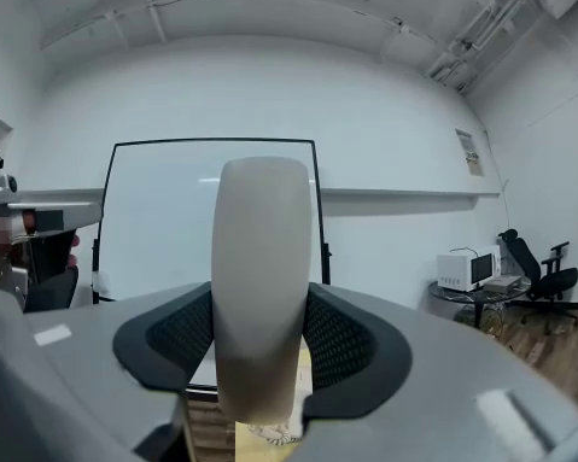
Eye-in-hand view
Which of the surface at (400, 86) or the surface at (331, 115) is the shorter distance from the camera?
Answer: the surface at (331, 115)
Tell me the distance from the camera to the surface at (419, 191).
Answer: approx. 4.4 feet
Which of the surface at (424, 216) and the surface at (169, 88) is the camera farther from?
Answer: the surface at (424, 216)
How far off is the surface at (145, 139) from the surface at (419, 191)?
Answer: approx. 7.1 feet
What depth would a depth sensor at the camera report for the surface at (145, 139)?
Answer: approx. 3.1 feet
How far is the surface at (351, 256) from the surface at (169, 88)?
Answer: approx. 6.5 feet
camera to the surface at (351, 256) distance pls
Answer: approx. 4.2 feet
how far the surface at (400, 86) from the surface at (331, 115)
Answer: approx. 3.9 feet
